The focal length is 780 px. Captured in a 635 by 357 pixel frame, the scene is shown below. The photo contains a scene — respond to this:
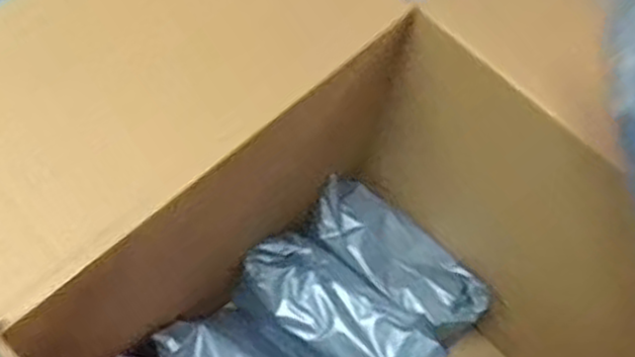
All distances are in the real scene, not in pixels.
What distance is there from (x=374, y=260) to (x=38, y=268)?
364mm

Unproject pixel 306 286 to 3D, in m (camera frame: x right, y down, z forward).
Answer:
(-0.011, 0.102, 0.725)

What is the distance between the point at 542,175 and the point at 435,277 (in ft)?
0.602

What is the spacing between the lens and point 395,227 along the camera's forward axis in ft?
2.524

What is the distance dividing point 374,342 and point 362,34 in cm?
28.9

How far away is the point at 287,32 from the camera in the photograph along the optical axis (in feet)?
1.819

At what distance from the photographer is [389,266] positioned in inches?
29.49

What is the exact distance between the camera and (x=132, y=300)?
2.188 feet

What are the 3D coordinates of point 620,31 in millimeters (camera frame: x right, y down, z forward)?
(134, -65, 370)

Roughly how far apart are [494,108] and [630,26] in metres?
0.219

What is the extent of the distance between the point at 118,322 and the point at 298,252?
0.179 metres

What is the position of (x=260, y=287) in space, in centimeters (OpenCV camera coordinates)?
(-5.4, 10.2, 71.9)

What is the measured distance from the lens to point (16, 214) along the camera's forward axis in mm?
467

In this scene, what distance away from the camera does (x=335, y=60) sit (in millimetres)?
558

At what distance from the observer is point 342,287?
0.729m

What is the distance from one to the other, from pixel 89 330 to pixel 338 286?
231 millimetres

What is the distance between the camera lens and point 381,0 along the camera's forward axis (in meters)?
0.571

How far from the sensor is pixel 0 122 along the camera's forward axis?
481 mm
